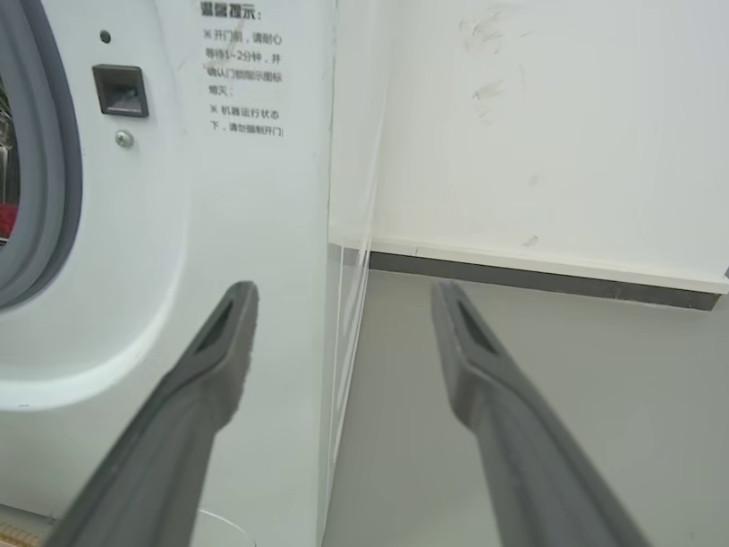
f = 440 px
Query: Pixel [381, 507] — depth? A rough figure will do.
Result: 0.54 metres
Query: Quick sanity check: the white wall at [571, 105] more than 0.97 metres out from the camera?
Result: no
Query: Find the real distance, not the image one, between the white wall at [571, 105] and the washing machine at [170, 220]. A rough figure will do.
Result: 0.70 metres
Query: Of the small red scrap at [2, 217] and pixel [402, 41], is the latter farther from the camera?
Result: yes
